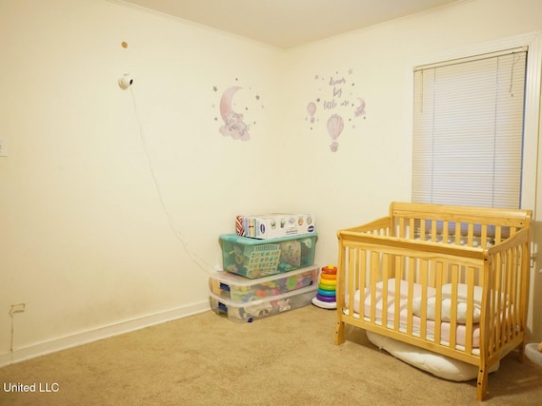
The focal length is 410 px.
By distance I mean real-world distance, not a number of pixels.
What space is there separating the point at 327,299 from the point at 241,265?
0.74m

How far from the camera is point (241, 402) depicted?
1.94 m

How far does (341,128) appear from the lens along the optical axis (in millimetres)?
3324

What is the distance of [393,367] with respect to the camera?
2.28 metres

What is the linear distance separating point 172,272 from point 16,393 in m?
1.24

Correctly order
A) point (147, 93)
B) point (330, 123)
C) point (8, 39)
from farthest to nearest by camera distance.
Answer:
point (330, 123)
point (147, 93)
point (8, 39)

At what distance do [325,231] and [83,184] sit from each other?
1926 millimetres

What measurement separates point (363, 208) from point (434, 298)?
1.13m

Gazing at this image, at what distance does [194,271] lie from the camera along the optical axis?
3.22m

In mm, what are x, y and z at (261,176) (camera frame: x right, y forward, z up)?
(-83, 3632, 237)

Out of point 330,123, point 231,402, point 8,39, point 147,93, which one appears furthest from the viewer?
point 330,123

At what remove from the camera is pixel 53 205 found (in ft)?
8.19

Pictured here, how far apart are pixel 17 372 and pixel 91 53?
191cm

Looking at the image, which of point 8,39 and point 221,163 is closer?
point 8,39

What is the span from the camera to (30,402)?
1948 mm

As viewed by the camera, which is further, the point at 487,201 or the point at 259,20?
the point at 259,20

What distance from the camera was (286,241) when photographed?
10.8ft

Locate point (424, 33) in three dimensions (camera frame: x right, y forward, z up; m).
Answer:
(1.06, 2.79, 1.17)

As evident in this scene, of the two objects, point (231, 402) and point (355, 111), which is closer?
point (231, 402)

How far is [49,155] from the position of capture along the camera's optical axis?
246cm

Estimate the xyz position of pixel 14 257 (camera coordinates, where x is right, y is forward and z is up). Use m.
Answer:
(-1.47, 2.37, -0.31)

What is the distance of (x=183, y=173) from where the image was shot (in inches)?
122

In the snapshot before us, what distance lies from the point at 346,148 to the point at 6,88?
2.32 metres
